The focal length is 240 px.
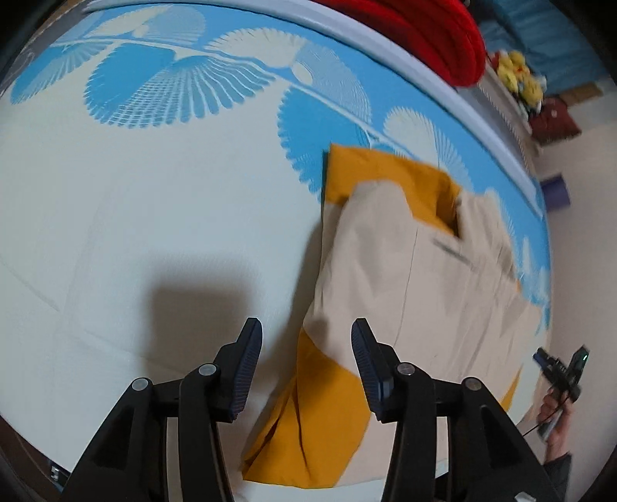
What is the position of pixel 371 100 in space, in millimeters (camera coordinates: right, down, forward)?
(112, -279, 330)

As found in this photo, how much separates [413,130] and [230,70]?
0.33 m

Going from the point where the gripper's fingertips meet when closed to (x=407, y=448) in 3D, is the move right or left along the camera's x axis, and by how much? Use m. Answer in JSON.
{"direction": "right", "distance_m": 0.025}

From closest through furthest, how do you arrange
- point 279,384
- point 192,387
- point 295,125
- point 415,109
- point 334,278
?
point 192,387 < point 334,278 < point 279,384 < point 295,125 < point 415,109

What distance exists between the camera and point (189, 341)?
188 millimetres

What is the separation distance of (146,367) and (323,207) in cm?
24.6

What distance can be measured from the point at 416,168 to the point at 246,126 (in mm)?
224

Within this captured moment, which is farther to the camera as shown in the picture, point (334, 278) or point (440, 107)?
point (440, 107)

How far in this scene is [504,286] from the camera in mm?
287

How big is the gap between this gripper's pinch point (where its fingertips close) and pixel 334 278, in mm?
60

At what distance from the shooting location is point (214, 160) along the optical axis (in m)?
0.22

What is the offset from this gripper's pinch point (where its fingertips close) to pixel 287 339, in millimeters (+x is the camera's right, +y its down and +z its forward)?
(-19, 40, 94)

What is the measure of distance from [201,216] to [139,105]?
0.594 ft

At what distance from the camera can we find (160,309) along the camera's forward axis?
181 millimetres

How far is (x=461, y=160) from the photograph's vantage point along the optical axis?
420 mm

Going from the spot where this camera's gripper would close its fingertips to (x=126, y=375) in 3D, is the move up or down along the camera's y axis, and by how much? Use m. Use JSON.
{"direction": "down", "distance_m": 0.071}

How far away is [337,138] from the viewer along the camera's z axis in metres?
0.28

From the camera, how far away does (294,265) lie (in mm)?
238

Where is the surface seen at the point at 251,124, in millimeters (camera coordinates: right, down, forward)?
(-66, -162, 240)

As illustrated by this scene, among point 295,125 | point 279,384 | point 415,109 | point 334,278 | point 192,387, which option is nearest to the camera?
point 192,387

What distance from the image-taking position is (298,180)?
0.25 metres

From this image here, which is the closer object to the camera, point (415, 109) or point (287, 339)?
point (287, 339)

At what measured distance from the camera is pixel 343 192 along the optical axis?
0.24 m

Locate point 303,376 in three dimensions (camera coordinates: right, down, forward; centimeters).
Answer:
(-0.3, 9.2, 17.7)

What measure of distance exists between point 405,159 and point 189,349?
33.5cm

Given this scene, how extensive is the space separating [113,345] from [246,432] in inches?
6.15

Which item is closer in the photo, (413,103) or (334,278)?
(334,278)
